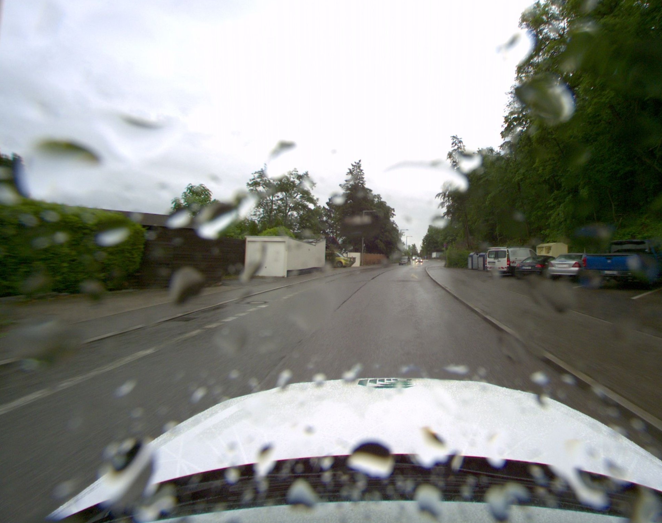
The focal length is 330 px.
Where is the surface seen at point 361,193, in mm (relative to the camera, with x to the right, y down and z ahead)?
(6230, -12991, 62956)

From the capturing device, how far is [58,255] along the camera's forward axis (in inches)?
427

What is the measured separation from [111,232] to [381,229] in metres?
57.2

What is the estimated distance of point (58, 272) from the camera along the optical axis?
1095 centimetres

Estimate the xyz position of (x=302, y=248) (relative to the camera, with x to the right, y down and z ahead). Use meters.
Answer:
(-1.85, -0.94, 24.62)

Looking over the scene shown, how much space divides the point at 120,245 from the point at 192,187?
28466mm

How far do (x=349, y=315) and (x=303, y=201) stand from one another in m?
42.3

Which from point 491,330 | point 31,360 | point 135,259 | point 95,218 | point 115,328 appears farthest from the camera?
point 135,259

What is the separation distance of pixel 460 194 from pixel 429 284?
3148cm

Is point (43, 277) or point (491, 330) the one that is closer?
point (491, 330)

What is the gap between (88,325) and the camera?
775 centimetres

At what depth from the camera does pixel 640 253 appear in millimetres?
10553

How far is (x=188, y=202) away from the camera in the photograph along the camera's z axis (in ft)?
114

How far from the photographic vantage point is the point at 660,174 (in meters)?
19.6

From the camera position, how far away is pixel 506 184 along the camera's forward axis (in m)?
30.7

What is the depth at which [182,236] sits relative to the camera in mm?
15419

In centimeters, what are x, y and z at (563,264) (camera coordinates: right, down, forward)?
(1149, 14, 1474)

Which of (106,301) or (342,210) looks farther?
(342,210)

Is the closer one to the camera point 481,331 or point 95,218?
point 481,331

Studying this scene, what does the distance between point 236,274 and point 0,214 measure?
41.5ft

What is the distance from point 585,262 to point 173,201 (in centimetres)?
3771

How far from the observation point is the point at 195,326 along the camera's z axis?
25.1 feet

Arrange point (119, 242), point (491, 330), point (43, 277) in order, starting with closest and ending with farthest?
point (491, 330) → point (43, 277) → point (119, 242)
